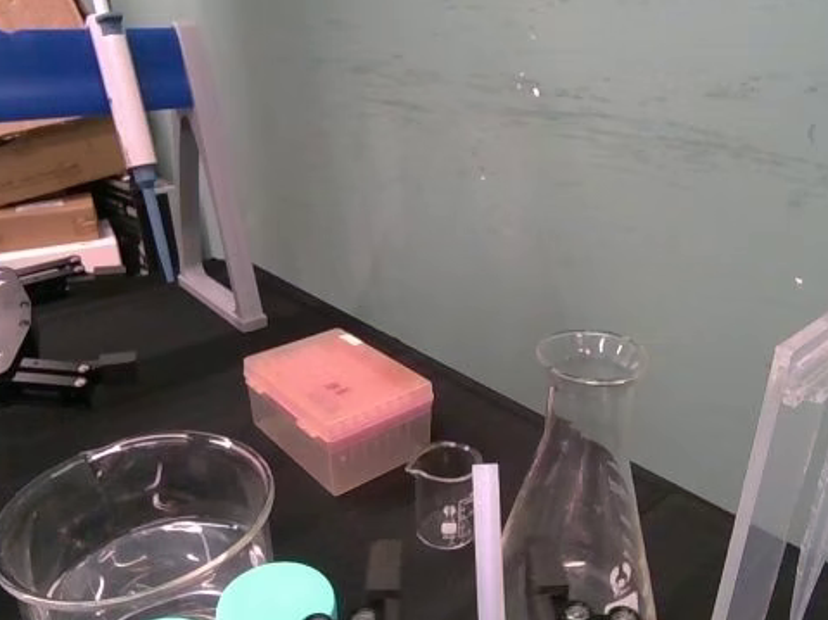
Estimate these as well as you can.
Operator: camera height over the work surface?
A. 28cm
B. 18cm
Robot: A
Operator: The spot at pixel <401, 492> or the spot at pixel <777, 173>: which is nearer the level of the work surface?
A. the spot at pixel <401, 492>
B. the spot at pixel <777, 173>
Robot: A
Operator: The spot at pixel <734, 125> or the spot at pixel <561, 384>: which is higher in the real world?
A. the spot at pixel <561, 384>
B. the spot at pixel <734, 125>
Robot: B
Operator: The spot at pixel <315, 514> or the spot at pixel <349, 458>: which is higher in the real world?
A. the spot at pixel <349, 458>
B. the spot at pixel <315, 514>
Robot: A
